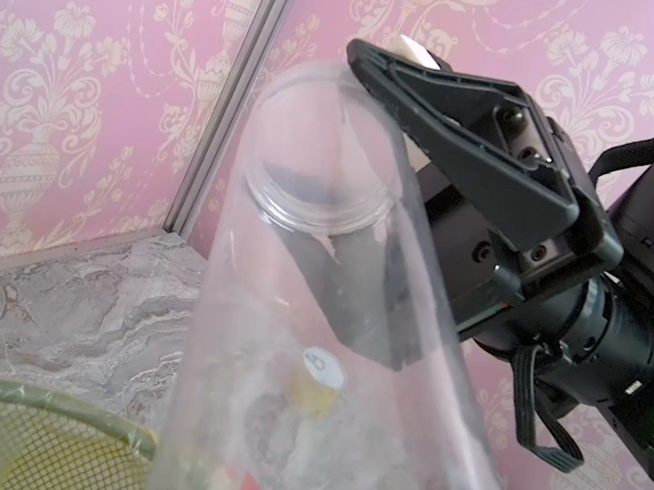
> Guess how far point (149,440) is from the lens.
217 mm
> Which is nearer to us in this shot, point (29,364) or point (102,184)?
point (29,364)
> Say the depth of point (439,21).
725 mm
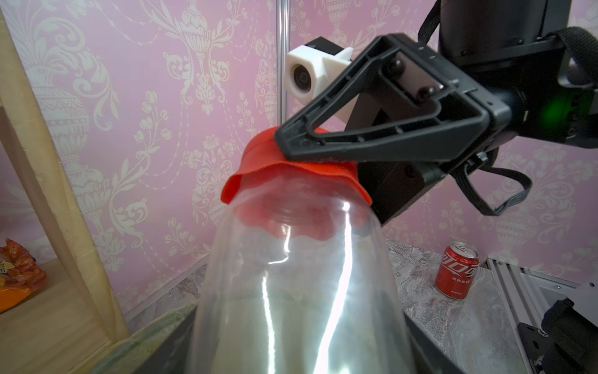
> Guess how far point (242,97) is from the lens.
652 mm
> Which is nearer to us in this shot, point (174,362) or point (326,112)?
point (174,362)
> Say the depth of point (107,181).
402 mm
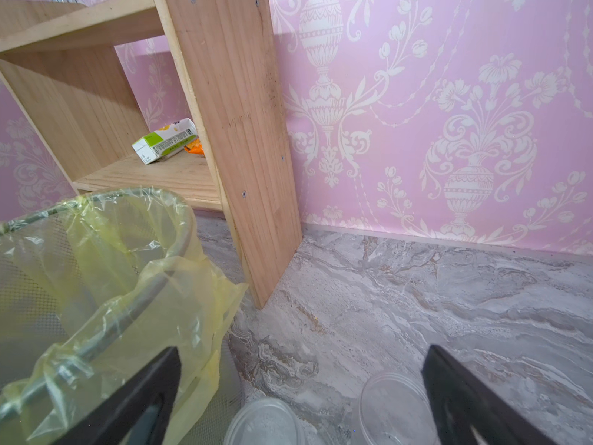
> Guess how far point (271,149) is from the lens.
424 mm
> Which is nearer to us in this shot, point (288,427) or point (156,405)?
point (156,405)
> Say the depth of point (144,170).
495 mm
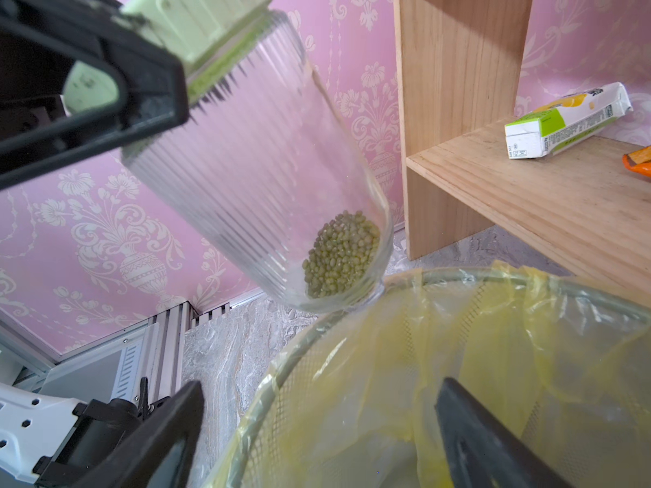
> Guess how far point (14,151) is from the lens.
63 mm
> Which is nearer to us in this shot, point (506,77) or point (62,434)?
point (62,434)
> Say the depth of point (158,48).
64 mm
